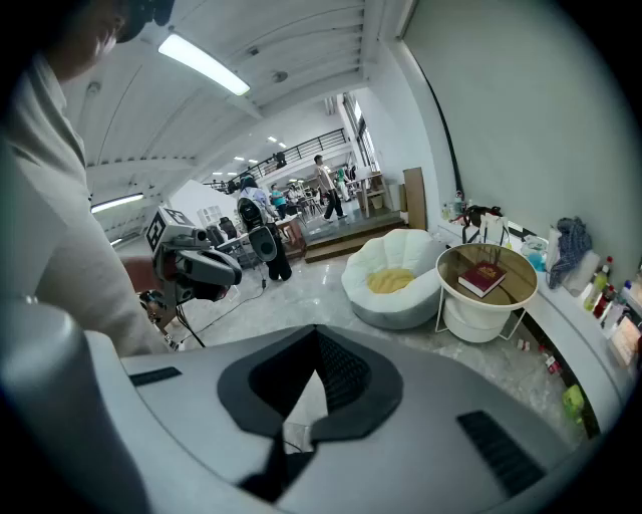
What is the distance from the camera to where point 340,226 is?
314.1 cm

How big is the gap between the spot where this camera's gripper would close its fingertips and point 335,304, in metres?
1.48

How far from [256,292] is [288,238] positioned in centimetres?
110.3

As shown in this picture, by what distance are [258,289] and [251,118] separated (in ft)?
10.22

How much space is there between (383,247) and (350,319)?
2.481ft

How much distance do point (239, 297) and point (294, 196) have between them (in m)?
4.78

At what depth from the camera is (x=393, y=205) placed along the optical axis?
2.67 meters

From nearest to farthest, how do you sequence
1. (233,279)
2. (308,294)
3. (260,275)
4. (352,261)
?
(233,279)
(352,261)
(308,294)
(260,275)

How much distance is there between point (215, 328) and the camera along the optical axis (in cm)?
171.5

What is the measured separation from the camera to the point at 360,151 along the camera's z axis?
5.51 meters

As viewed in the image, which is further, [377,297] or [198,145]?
[198,145]

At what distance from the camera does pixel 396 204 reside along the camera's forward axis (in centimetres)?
263.7

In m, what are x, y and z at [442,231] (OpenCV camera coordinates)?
(1.475, -0.258, 1.508)

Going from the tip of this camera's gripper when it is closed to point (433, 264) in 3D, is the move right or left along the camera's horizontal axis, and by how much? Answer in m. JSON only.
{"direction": "right", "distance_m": 0.848}

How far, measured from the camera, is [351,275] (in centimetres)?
134.8

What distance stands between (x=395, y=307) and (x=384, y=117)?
295.8cm

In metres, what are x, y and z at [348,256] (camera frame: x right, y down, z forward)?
(0.448, 0.053, 2.296)

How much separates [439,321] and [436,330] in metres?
0.07

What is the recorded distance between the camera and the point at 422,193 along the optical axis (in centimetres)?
174.1

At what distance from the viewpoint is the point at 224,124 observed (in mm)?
2113

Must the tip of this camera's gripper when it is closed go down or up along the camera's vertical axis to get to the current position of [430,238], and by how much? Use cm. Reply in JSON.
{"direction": "up", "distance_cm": 17.7}

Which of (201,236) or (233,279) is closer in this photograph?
(233,279)

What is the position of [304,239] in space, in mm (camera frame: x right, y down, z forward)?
(-310, -282, 3109)

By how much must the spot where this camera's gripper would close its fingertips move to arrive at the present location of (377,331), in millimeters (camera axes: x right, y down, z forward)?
(448, 543, 923)

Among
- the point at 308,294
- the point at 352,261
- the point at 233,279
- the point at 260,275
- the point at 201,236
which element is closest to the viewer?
the point at 233,279

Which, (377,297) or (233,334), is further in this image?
(233,334)

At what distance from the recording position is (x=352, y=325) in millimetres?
1178
